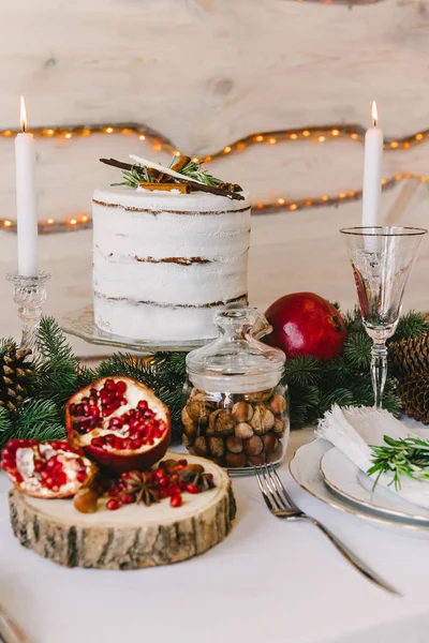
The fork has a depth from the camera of 4 ft.
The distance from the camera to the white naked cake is 4 ft.
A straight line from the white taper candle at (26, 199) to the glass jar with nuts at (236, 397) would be 1 ft long.
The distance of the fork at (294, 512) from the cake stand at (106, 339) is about 1 ft.
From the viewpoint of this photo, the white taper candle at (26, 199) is 4 ft away.
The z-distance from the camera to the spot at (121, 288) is 4 ft.
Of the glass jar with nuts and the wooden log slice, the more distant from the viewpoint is the glass jar with nuts.
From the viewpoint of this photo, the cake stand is 4 ft away.
